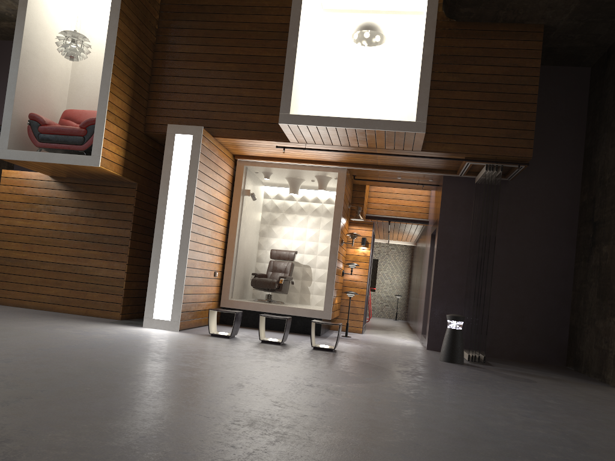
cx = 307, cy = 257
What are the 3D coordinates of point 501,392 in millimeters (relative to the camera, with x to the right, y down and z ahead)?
(2032, 1415, 5564)

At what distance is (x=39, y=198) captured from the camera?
8.85m

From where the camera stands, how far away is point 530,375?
23.6 feet

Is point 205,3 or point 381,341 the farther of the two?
point 381,341

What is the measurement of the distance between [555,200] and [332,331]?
4.81 m

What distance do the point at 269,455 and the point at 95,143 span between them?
608 cm

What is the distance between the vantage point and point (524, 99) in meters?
7.80

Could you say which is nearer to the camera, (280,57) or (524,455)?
(524,455)

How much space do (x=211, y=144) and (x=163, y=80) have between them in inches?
55.3

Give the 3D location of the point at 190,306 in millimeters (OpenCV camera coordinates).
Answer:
(-1806, 763, 8223)

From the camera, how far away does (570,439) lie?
151 inches

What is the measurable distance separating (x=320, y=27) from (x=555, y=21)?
3666 millimetres

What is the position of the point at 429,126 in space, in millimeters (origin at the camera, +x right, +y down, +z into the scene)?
(1824, -1953, 7978)

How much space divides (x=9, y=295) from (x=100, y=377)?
571 cm

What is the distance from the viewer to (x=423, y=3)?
341 inches

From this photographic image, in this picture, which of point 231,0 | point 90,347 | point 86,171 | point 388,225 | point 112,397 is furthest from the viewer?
point 388,225

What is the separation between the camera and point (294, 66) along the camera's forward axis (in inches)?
290

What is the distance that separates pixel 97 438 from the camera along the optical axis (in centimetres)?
275

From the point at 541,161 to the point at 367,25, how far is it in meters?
3.80

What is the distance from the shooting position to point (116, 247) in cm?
859

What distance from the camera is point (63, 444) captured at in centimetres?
261

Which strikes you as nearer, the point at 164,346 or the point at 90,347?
the point at 90,347

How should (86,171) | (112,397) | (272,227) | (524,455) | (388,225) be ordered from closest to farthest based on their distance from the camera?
(524,455), (112,397), (86,171), (272,227), (388,225)
